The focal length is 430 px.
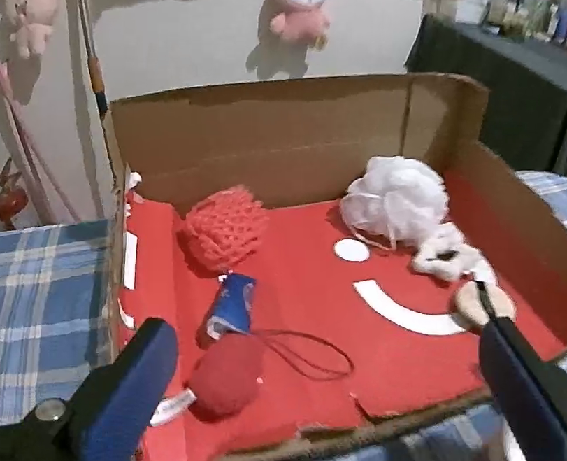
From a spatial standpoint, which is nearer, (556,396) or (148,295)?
(556,396)

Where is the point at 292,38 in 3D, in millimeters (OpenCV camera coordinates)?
(17, -528, 1104)

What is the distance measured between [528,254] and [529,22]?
1.210 meters

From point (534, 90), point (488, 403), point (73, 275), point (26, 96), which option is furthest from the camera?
point (26, 96)

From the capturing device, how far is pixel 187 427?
25.4 cm

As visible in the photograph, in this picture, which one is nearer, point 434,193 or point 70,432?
point 70,432

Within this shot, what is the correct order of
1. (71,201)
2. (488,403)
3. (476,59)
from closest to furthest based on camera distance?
1. (488,403)
2. (476,59)
3. (71,201)

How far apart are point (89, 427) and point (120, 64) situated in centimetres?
125.5

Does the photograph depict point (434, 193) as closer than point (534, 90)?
Yes

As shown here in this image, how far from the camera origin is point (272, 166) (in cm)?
41.4

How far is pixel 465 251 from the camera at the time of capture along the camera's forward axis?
0.367 m

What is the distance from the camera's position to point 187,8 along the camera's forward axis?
107.2cm

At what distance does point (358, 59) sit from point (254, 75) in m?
0.339

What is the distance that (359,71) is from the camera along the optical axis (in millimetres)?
1309

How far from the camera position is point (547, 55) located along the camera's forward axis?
37.44 inches

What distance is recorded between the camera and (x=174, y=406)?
9.90 inches

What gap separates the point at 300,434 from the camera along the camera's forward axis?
24.4 cm

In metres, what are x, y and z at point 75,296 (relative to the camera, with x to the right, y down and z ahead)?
(-0.186, 0.060, 0.348)

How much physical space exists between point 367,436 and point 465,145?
1.092ft

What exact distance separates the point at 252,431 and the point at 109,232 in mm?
256

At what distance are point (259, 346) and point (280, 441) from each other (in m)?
0.072

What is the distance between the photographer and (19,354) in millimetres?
296

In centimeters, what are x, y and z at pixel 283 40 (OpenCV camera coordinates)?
(-0.8, -56.3, 119.3)
